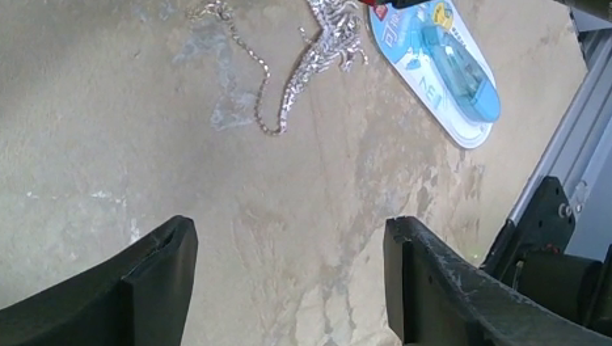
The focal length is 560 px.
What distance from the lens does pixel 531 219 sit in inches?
18.99

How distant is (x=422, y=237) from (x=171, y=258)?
54 millimetres

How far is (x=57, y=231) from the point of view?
0.790 ft

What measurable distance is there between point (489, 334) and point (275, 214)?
0.244 m

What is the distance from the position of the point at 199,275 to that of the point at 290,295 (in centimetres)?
6.2

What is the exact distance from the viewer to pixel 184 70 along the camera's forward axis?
0.889ft

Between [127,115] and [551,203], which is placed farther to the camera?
[551,203]

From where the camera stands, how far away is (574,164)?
541mm

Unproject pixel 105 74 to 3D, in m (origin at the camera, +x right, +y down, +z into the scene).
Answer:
(-0.088, -0.044, 0.247)

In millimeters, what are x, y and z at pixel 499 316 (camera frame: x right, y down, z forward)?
(28, 21, 83)

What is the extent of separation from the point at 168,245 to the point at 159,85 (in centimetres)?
15.9

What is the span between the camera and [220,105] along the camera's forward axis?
28.6 cm

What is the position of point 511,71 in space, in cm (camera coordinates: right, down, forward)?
(17.5, -8.6, 46.6)

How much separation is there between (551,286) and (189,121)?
0.314 m

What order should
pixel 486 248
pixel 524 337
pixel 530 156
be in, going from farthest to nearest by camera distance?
pixel 530 156 > pixel 486 248 > pixel 524 337

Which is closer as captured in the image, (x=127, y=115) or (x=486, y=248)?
(x=127, y=115)

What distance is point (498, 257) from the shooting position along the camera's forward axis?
466 mm

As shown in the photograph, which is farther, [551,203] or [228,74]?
[551,203]

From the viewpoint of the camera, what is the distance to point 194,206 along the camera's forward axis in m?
0.282

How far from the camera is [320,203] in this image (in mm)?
336

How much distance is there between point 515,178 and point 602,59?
0.203 m

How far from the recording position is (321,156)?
0.334 meters

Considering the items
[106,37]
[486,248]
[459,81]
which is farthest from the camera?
[486,248]
